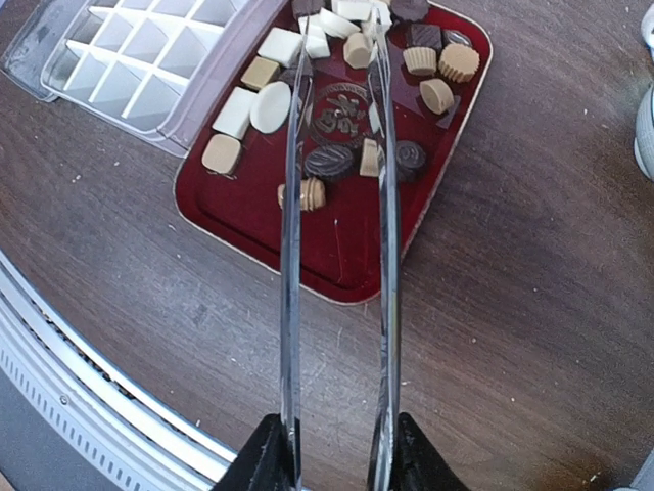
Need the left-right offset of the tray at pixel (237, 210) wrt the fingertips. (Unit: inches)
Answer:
2.8 in left, approximately.
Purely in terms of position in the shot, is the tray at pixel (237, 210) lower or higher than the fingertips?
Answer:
The tray at pixel (237, 210) is higher in the shot.
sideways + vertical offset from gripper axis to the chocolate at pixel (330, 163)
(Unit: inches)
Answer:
It's 0.1 in left and 1.8 in up.
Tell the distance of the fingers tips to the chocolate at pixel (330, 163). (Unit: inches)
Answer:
I'd put it at 6.8 in.
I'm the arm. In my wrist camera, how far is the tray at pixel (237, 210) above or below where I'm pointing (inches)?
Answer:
0.4 in up in the wrist view.
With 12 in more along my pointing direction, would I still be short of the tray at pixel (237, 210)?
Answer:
no
